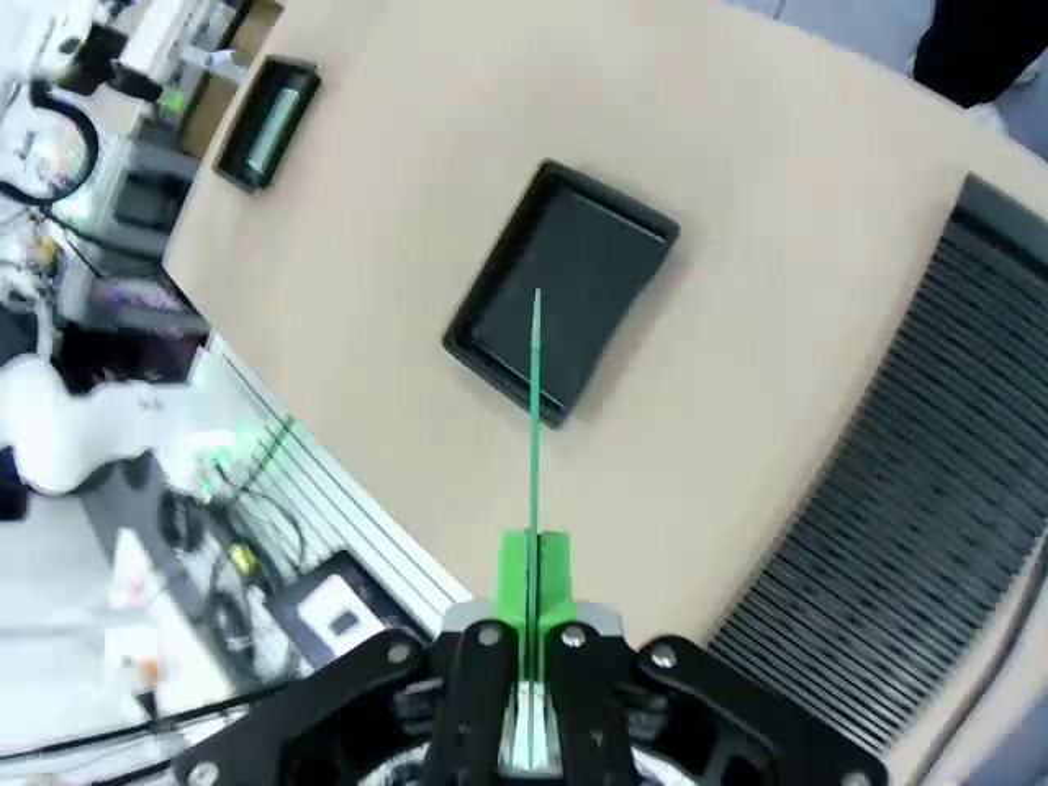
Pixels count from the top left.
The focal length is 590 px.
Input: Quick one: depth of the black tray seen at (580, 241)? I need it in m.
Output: 0.487 m
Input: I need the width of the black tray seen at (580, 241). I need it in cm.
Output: 12.4 cm
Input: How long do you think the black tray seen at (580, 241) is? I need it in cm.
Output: 19.1 cm
